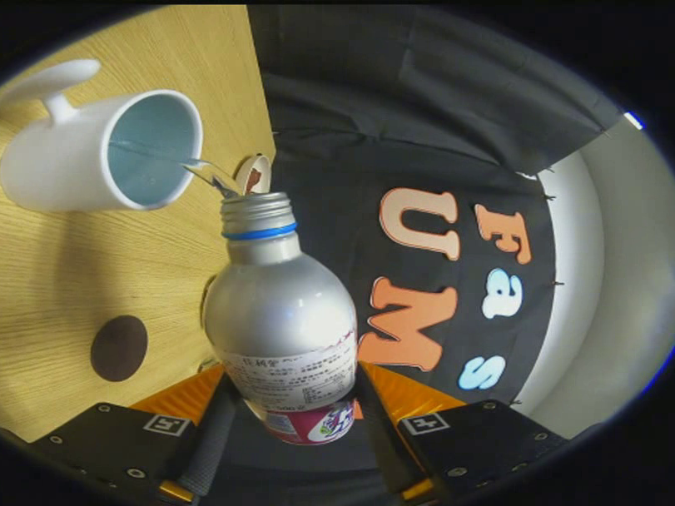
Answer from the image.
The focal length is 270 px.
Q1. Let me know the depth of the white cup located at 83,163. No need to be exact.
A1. 2 inches

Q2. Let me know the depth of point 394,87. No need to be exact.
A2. 25 inches

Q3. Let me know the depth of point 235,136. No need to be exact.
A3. 16 inches

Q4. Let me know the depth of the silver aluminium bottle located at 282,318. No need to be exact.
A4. 3 inches

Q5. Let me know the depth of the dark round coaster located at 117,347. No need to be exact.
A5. 8 inches

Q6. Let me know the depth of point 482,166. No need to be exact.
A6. 33 inches

